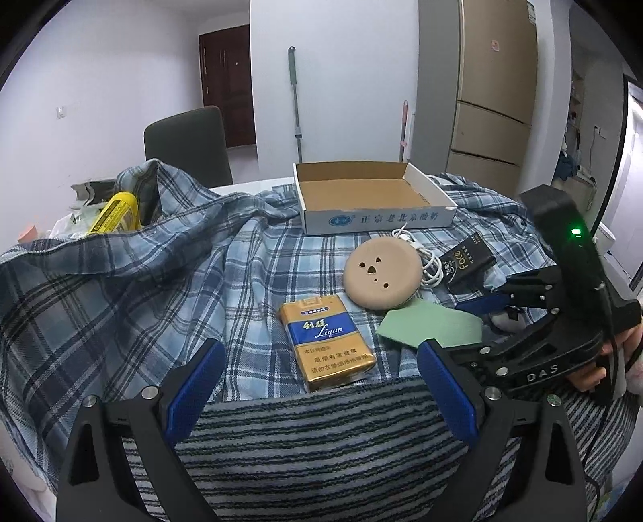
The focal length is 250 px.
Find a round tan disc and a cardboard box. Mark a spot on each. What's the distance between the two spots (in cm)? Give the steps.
Round tan disc: at (382, 272), depth ≈ 24.1 cm
Cardboard box: at (342, 196), depth ≈ 41.9 cm
Difference across the image ≈ 13.5 cm
Depth difference = 41.9 - 24.1 = 17.8 cm
Total distance = √(difference across the image² + depth difference²) = √(13.5² + 17.8²) = 22.3 cm
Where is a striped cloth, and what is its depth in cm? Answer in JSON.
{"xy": [217, 256], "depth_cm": 26.3}
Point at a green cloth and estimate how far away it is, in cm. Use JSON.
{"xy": [420, 319], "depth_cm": 21.6}
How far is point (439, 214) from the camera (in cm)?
34.2
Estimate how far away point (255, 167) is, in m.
2.888
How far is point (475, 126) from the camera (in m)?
0.826
